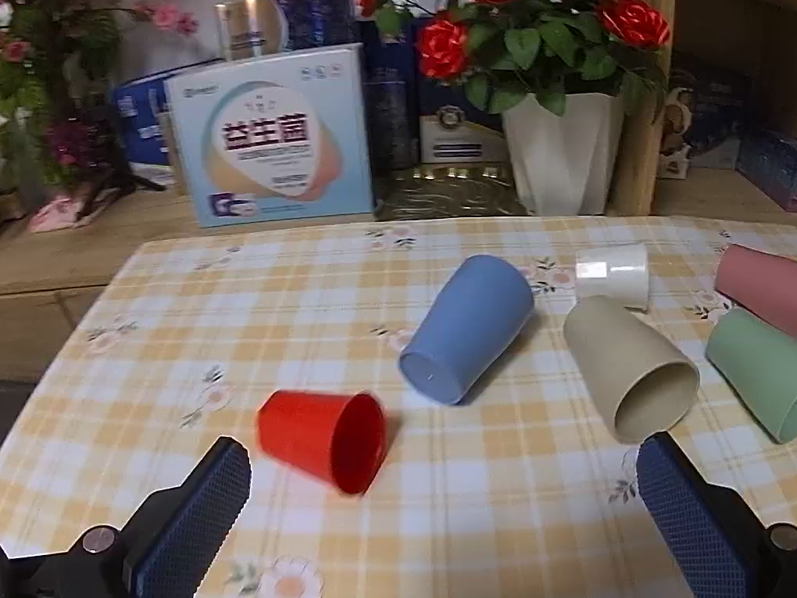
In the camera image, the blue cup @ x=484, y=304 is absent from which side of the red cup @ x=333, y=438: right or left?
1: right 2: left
2

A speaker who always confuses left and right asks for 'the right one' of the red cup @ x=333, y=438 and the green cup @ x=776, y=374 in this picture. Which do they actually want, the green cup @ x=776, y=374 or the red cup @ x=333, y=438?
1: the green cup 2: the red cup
2

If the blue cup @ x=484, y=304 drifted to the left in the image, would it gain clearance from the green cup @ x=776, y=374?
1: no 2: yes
2

